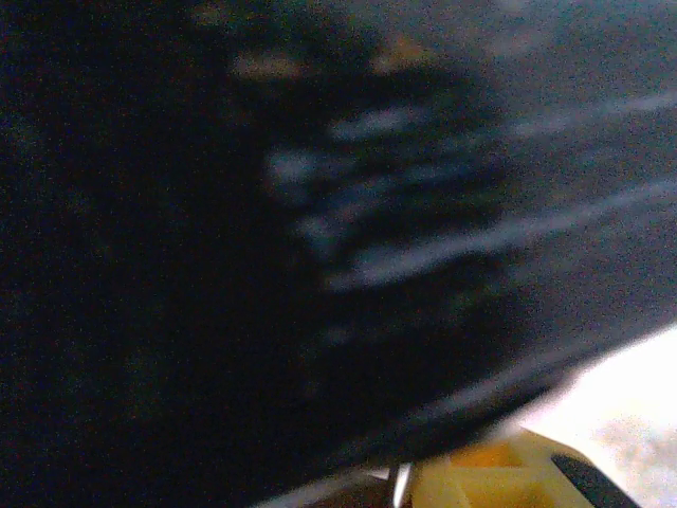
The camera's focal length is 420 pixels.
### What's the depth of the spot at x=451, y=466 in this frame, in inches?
2.4 inches

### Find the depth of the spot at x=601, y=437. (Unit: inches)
4.9 inches

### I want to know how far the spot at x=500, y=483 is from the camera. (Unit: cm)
5.7 centimetres

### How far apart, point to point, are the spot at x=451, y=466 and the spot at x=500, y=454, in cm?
1.0 centimetres

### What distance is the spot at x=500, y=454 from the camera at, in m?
0.064 metres

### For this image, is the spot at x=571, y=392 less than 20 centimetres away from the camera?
yes

